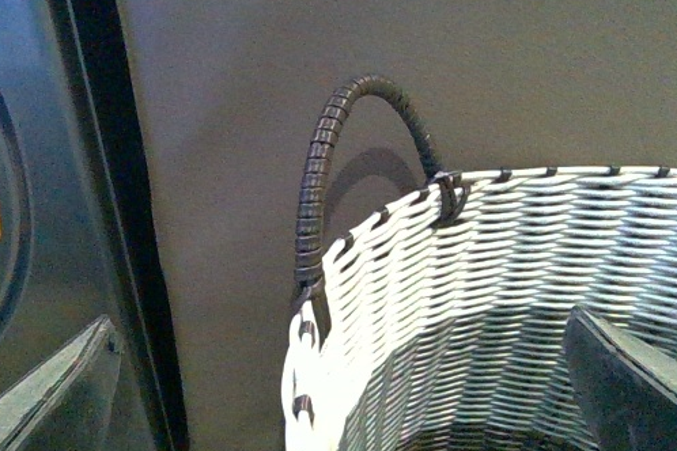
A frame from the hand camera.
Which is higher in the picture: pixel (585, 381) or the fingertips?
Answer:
the fingertips
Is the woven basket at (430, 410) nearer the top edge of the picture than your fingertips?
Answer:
no
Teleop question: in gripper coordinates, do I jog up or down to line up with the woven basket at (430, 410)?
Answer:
down
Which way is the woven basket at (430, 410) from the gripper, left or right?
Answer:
right
